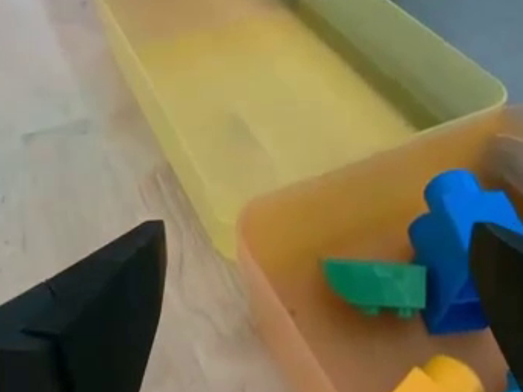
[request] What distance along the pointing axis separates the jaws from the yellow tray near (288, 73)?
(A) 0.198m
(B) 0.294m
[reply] (B)
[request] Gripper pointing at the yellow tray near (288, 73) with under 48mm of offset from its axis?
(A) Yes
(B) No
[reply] (A)
